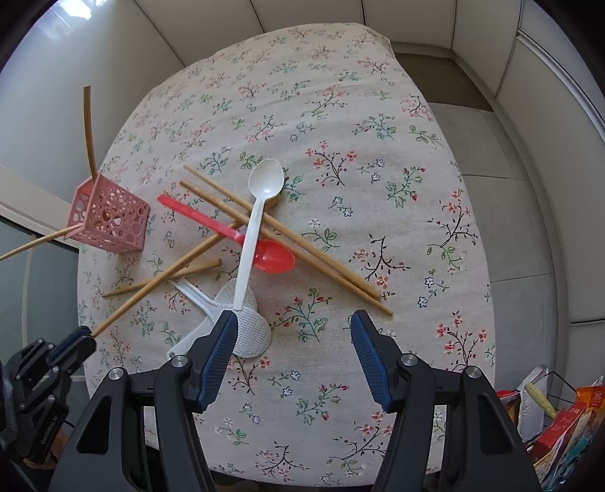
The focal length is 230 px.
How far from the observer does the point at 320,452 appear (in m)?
0.158

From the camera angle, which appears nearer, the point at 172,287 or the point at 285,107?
the point at 172,287

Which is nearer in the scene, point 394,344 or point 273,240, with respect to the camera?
point 394,344

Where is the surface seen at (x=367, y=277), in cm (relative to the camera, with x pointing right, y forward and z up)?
(6.1, 18.9, -1.9)

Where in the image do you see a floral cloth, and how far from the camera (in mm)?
[378, 151], 213 mm

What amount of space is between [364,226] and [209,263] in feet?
0.509

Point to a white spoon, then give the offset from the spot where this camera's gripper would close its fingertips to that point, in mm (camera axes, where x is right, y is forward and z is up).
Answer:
[257,212], offset (-35, 73, 75)

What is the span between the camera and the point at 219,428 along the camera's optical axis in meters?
0.184

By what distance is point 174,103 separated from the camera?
35.0 centimetres

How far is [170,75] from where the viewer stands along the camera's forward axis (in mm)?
645

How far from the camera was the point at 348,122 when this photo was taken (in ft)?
0.757

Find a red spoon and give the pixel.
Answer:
[234, 236]

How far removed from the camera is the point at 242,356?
193 mm

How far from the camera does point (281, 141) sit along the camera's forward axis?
9.66 inches

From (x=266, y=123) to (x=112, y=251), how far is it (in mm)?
276

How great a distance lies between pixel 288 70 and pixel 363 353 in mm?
402

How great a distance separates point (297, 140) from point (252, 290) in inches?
6.69

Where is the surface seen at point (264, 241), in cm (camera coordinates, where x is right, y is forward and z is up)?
(-2.7, 19.8, 1.2)

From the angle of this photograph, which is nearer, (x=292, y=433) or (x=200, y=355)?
(x=200, y=355)

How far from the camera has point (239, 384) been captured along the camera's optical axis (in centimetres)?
19.3
